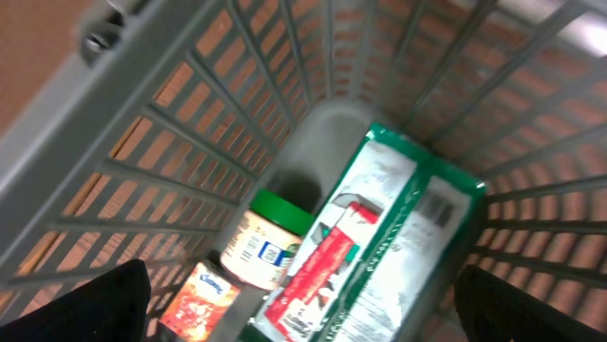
> What width must the gripper clear to close on the round jar?
Options: 12 mm | 6 mm | 60 mm | 27 mm
60 mm
> At what distance from the camera does the round jar appear?
Options: 282 mm | 808 mm | 478 mm
282 mm
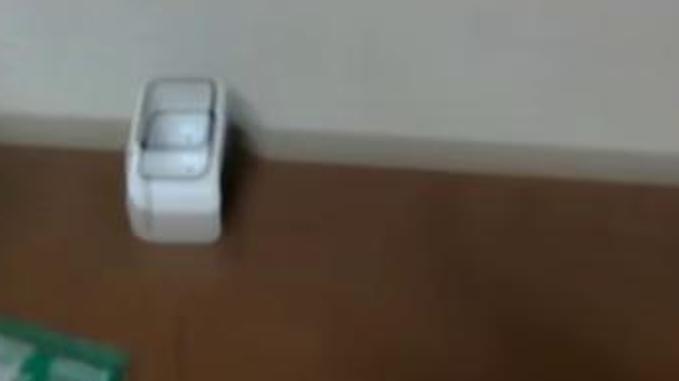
> What width must the gripper clear to close on the white cube scanner?
Options: 95 mm | 200 mm
95 mm
> At what distance from the camera does the white cube scanner appear?
Options: 1070 mm | 629 mm | 3098 mm | 1821 mm
629 mm
